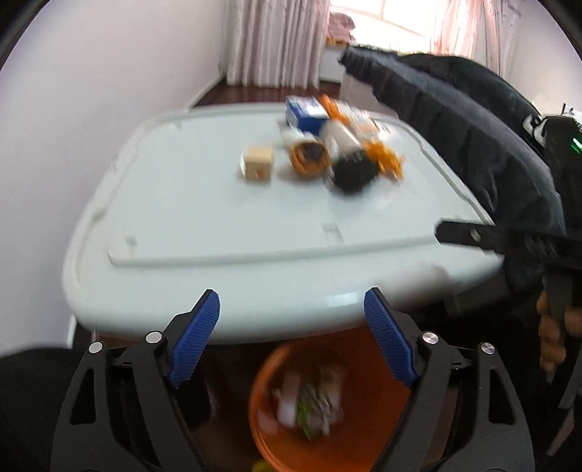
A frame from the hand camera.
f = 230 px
**Question:** Is the wooden cube located at (257, 167) more distant from the camera than 15 cm? Answer yes or no.
**Answer:** Yes

**Question:** Is the white foam roll located at (286, 399) more distant from the camera than 70 cm? Answer yes or no.
**Answer:** No

**Question:** Is the green snack bag located at (315, 408) more distant from the camera than 20 cm? Answer yes or no.
**Answer:** Yes

**Question:** Is the surface at (388, 93) more distant from the camera than 52 cm? Answer yes or no.
**Answer:** Yes

**Question:** Is the surface at (295, 50) more distant from the camera than 220 cm? Answer yes or no.
**Answer:** No

**Question:** Is the surface at (230, 128) more distant from the camera than 30 cm? Answer yes or no.
**Answer:** Yes

**Question:** From where the camera sits, does the surface at (417, 106) lie nearer than the surface at (275, 48)? Answer yes or no.
**Answer:** Yes

**Question:** Estimate how far from the lens the surface at (302, 213) is. Give it in cm. Just the number.
**Answer:** 25.6

